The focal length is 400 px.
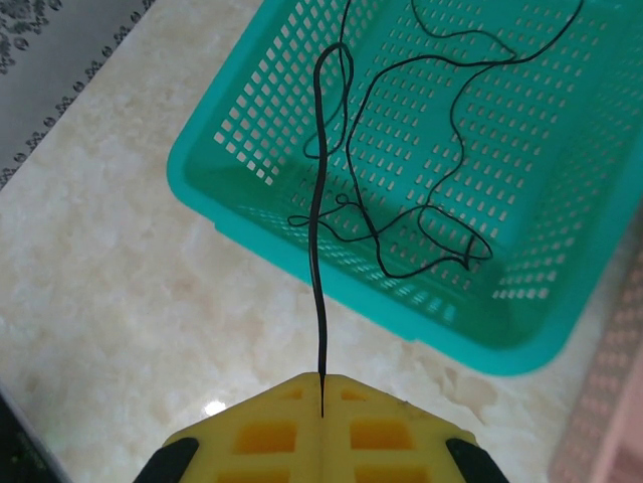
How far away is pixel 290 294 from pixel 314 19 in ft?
0.731

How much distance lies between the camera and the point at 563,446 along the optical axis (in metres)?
0.260

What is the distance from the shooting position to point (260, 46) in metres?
0.282

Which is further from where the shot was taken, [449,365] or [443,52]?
[443,52]

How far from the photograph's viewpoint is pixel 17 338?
0.396 meters

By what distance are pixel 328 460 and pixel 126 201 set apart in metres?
0.407

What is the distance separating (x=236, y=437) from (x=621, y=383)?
0.218 metres

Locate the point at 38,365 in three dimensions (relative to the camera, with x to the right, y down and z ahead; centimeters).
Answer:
(-27.7, 11.7, 38.2)

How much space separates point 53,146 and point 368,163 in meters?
0.366

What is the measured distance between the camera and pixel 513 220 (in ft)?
0.984

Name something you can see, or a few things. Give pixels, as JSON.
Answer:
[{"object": "black cable", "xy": [313, 253]}]

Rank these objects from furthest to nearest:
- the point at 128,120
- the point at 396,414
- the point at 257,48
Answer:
the point at 128,120 > the point at 257,48 > the point at 396,414

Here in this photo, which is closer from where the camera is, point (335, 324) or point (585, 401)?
point (585, 401)

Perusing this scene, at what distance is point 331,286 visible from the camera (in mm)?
222

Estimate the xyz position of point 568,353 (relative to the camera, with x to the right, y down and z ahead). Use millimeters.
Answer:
(174, 76, 276)

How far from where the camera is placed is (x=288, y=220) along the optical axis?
30.7cm

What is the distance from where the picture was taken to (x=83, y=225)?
41.0cm

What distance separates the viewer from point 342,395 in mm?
80
